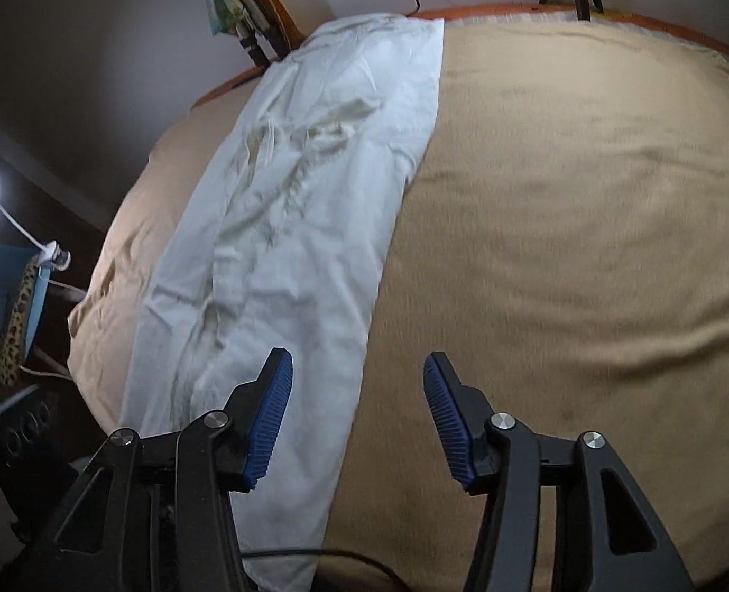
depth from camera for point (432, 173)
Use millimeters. 212 mm
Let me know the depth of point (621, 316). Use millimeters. 134 mm
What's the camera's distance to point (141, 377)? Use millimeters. 239 mm
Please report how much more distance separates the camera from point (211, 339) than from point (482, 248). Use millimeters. 47 mm
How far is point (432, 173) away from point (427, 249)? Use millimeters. 62 mm
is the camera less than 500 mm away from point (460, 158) yes
